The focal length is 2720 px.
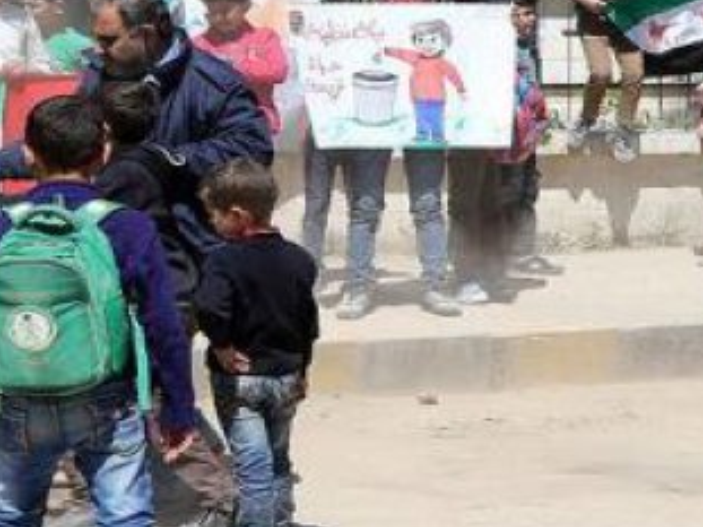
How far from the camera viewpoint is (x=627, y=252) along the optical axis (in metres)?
15.4

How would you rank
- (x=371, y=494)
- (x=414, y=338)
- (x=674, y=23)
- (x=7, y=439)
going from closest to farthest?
1. (x=7, y=439)
2. (x=371, y=494)
3. (x=414, y=338)
4. (x=674, y=23)

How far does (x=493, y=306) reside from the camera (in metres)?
13.4

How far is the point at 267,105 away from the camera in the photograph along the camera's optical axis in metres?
12.6

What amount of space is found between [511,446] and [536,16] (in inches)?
171

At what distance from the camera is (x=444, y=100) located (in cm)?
1359

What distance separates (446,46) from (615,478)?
4.02 meters

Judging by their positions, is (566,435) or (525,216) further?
(525,216)

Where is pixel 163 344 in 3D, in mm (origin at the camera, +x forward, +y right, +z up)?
(7148, -493, -214)

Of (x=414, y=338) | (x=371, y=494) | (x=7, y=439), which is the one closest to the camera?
(x=7, y=439)

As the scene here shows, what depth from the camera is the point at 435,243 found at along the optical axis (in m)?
13.3

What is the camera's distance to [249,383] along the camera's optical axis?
814 cm

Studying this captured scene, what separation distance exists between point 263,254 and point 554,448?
3.01 metres

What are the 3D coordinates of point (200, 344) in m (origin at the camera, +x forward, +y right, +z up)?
(12.05, -0.67, -0.36)

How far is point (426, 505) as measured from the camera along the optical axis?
31.4ft

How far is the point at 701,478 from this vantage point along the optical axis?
10159mm

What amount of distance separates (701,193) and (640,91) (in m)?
0.67

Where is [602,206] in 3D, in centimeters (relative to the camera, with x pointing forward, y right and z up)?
(1542, 141, 32)

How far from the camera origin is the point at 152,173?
338 inches

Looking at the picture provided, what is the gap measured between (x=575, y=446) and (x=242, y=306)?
3090 millimetres

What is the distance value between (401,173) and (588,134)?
1123 mm

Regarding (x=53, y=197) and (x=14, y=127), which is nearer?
(x=53, y=197)
